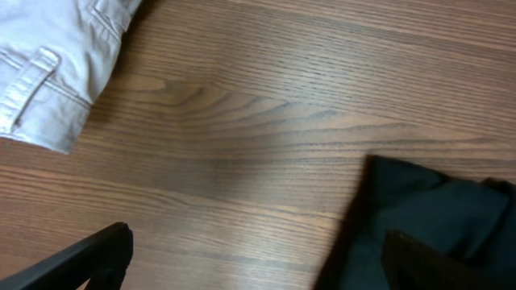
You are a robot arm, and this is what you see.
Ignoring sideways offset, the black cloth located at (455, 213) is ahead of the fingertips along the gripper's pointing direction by 14.4cm.
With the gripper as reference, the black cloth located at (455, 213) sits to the right.
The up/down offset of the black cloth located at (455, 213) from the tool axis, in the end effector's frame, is 11.2cm down.
